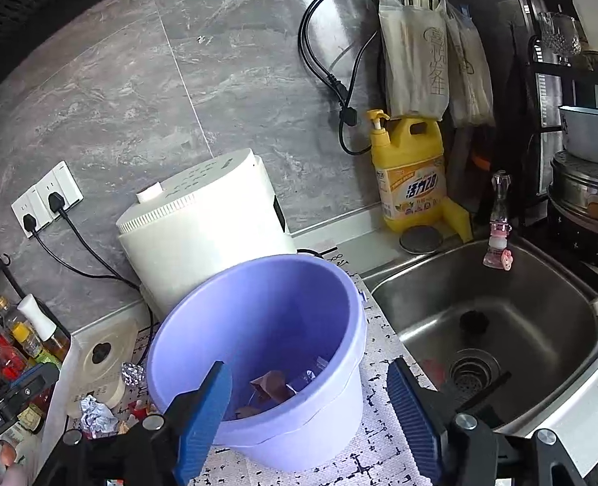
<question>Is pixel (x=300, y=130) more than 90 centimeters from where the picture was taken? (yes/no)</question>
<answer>no</answer>
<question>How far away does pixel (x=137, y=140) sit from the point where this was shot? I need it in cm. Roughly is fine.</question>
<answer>approximately 45 centimeters</answer>
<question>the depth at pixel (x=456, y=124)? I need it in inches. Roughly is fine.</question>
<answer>approximately 20 inches</answer>
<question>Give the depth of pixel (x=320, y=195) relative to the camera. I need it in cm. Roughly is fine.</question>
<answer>approximately 58 centimeters</answer>
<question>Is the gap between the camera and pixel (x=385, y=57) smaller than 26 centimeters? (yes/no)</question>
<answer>no</answer>
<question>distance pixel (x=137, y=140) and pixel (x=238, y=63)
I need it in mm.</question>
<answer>approximately 217 millimeters</answer>
